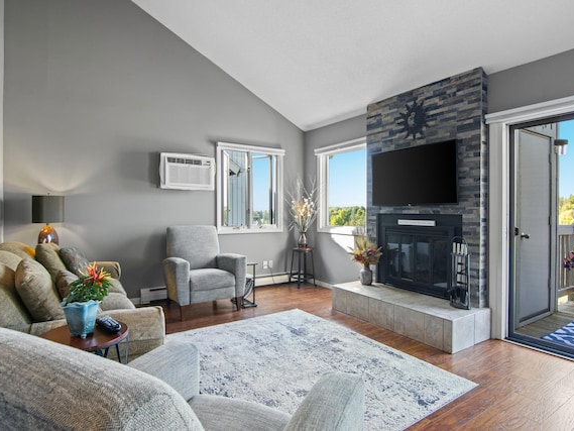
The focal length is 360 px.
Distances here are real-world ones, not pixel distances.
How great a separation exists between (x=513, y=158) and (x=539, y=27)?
1088 millimetres

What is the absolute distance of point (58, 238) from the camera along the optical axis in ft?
12.8

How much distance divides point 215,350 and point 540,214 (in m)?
3.38

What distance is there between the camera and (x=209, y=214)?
5027 mm

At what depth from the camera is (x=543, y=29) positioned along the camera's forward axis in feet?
9.00

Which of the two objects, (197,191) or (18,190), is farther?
(197,191)

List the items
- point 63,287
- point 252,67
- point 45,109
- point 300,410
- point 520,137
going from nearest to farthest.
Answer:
point 300,410
point 63,287
point 520,137
point 45,109
point 252,67

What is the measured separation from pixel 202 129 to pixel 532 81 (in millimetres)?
3782

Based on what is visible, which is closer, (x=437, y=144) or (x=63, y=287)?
(x=63, y=287)

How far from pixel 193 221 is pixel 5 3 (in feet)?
9.94

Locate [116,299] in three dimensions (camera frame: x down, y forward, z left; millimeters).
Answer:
(664, 2897, 1351)

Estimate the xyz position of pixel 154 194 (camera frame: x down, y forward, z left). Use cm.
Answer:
(-27, 464, 168)

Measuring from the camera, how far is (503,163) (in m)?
3.26

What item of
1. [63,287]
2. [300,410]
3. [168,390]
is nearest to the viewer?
[168,390]

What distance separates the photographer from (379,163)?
4272 millimetres

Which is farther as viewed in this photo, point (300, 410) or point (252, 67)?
point (252, 67)

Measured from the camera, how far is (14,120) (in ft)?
12.7

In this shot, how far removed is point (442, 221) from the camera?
3.65m

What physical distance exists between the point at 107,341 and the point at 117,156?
3243mm

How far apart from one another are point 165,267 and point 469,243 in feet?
10.5

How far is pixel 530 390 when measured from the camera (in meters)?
2.32

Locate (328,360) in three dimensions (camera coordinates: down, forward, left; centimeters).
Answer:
(113, 279, -32)

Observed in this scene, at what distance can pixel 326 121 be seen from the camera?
5.35 metres
